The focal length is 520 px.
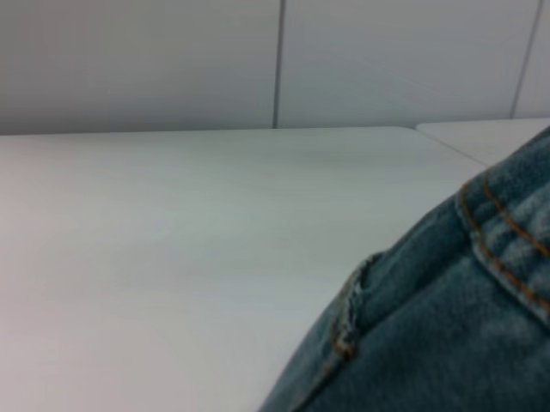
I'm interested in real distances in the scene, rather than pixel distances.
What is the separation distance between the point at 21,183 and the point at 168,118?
0.229 metres

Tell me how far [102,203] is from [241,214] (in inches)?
4.65

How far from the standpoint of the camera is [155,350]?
11.11 inches

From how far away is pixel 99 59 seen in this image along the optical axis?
60.6cm

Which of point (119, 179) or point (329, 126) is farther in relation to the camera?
point (329, 126)

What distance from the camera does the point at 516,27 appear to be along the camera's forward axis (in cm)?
75.6

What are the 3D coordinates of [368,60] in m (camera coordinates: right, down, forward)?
(0.119, -0.199, 0.708)

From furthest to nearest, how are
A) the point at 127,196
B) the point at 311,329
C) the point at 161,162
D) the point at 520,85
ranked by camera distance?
the point at 520,85 > the point at 161,162 > the point at 127,196 > the point at 311,329

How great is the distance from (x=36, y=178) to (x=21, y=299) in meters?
0.203

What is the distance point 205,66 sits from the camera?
0.644 meters

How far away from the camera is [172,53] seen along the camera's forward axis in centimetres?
62.6

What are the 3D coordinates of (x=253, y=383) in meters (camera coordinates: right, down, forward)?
(-0.014, 0.089, 0.265)

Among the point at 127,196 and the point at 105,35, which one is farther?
the point at 105,35

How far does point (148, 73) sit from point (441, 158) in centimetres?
36.7

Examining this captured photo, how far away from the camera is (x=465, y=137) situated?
0.721 metres

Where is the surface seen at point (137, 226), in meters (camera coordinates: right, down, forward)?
(-0.113, 0.015, 0.413)

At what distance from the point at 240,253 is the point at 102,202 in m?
0.145

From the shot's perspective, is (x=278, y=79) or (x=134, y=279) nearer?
(x=134, y=279)

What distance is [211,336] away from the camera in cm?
29.6

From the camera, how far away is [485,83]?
30.91 inches

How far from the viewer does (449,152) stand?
0.656 metres

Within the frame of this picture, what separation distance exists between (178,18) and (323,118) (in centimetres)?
23.3

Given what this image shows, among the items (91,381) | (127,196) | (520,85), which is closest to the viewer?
(91,381)
